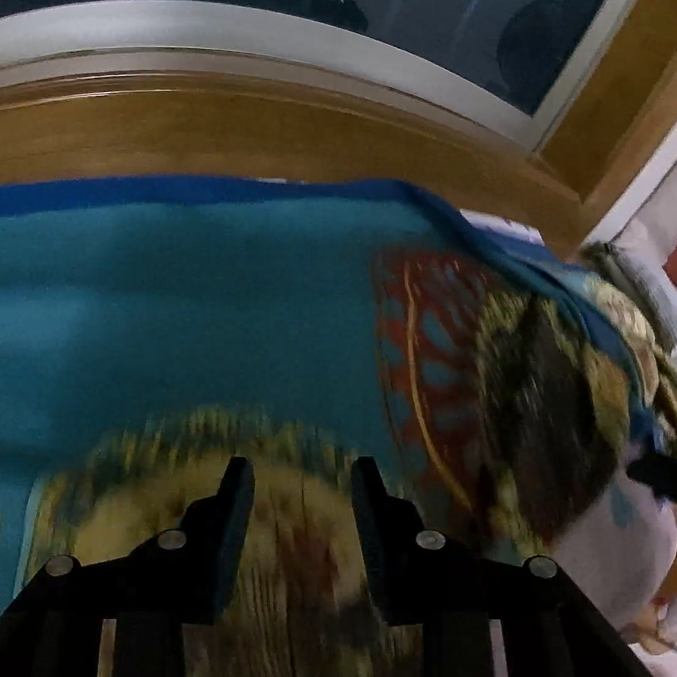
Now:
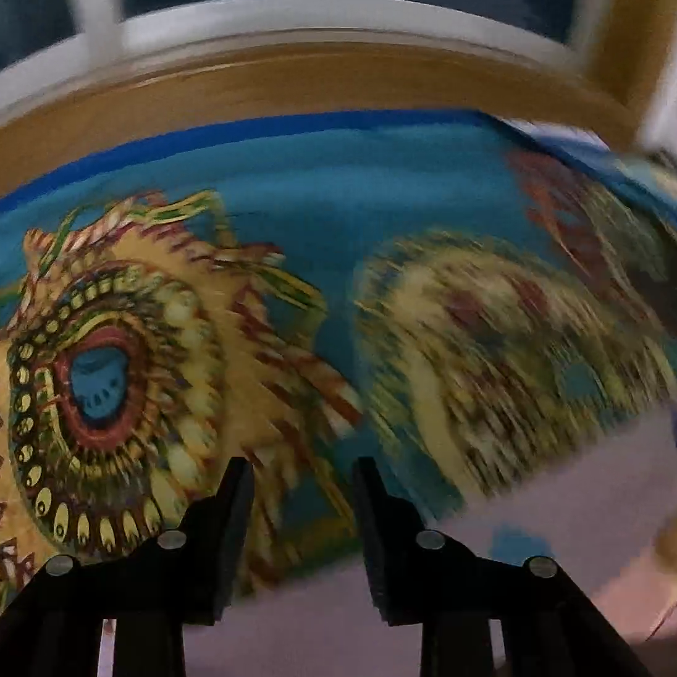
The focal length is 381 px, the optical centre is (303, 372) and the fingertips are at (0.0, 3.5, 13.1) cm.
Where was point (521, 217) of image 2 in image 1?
[363, 378]
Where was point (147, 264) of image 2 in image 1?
out of view
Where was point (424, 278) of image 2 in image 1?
[114, 530]
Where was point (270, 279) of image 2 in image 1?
out of view
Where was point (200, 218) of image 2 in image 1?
out of view
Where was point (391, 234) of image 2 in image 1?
[123, 420]
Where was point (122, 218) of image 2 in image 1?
out of view
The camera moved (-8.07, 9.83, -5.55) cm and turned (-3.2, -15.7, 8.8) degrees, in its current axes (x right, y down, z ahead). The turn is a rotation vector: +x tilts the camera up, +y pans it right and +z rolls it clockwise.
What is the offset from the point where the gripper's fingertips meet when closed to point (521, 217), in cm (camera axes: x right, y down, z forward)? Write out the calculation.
In image 1: (363, 378)
Lens distortion: too large to triangulate
Depth by eye ≈ 21.8 cm
Right of the camera ≈ 15.2 cm
Down from the camera ≈ -10.8 cm
Offset = (right, down, depth) − fingertips = (15.2, -10.8, 21.8) − (0.0, 3.5, 13.1) = (15.2, -14.3, 8.7) cm
Would the fingertips close on that exact spot? no
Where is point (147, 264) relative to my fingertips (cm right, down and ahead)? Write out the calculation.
In image 1: out of view, so can't triangulate
Depth by eye ≈ 19.2 cm
Right of the camera ≈ -8.6 cm
Down from the camera ≈ -5.9 cm
Offset = (right, down, depth) − fingertips = (-8.6, -5.9, 19.2) − (0.0, 3.5, 13.1) = (-8.6, -9.4, 6.1) cm
Would the fingertips close on that exact spot? no
